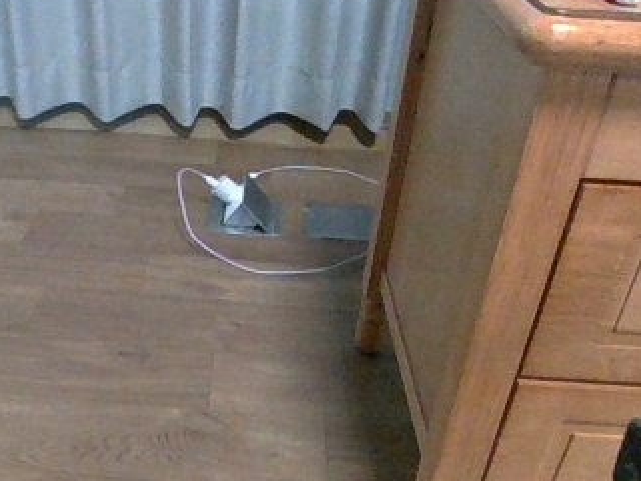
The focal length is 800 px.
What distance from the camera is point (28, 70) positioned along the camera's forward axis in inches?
59.05

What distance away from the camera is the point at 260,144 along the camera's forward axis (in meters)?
1.58

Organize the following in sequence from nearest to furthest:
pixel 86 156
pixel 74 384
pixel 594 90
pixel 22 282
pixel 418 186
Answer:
pixel 594 90
pixel 418 186
pixel 74 384
pixel 22 282
pixel 86 156

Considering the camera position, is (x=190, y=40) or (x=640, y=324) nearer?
(x=640, y=324)

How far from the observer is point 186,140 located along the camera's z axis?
156.1 cm

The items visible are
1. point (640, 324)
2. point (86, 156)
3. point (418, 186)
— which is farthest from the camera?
point (86, 156)

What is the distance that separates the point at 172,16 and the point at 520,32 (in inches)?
46.07

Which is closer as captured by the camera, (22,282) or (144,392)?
(144,392)

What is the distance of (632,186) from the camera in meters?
0.50

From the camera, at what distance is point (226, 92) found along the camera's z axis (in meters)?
1.58

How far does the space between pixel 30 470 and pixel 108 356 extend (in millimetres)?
206

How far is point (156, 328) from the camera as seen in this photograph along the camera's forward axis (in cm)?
102.3

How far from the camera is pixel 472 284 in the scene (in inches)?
21.70

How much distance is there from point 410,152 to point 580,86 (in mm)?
379

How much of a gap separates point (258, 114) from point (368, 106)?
0.714 feet

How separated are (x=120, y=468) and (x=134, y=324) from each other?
0.26 metres

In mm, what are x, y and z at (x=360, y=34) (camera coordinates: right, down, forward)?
(68, -383, 1553)

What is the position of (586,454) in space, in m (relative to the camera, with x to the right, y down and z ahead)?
(0.194, 0.159, 0.611)

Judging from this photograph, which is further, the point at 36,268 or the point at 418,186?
the point at 36,268

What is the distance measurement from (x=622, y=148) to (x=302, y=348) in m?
0.60

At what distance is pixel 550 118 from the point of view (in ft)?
1.55

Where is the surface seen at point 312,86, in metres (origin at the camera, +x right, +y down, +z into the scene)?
(-0.021, -0.298, 1.601)

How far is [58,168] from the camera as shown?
139.8cm
